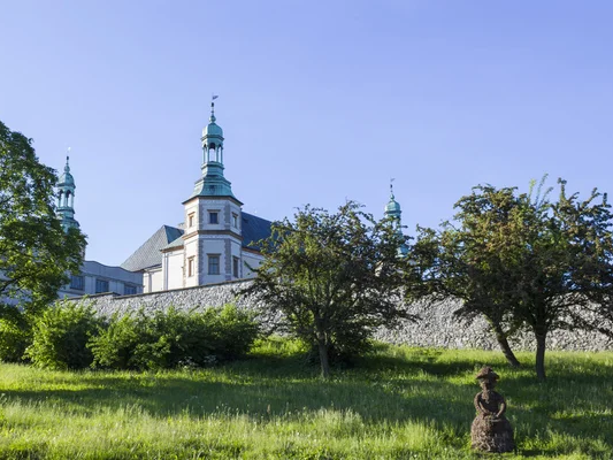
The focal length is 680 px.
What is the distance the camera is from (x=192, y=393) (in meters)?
15.8

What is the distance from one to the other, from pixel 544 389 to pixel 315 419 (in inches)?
240

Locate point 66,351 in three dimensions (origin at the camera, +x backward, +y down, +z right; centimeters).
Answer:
(-2232, 400, -792)

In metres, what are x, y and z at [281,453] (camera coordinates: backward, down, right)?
(-9.73, 3.20, -0.36)

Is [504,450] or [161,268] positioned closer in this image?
[504,450]

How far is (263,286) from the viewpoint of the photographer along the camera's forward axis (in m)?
19.2

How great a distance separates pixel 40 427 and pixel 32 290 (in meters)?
9.47

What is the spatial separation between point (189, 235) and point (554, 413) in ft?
141

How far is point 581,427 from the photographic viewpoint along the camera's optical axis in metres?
11.8

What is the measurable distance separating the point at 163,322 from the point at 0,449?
13.1 metres

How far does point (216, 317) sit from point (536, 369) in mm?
10613

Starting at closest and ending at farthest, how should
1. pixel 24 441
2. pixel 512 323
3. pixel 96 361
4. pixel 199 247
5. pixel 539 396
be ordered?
pixel 24 441
pixel 539 396
pixel 512 323
pixel 96 361
pixel 199 247

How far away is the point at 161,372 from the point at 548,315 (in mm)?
10897

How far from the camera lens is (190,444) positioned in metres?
10.0

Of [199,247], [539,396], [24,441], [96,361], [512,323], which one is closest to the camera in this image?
[24,441]

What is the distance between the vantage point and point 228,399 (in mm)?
14379

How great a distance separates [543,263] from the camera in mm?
16211

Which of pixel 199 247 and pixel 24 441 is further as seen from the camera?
pixel 199 247

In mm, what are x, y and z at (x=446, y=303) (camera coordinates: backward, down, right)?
(-23292, 2489, 4778)

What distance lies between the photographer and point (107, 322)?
79.2 feet

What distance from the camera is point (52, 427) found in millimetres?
10898

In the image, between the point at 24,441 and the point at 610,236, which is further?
the point at 610,236

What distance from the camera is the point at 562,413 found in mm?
12829
